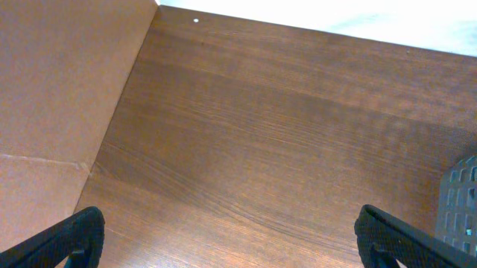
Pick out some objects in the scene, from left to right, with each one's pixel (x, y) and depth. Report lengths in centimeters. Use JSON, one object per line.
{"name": "brown cardboard box", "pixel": [65, 66], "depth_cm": 40.6}
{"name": "gray plastic basket", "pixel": [456, 225], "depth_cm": 34.0}

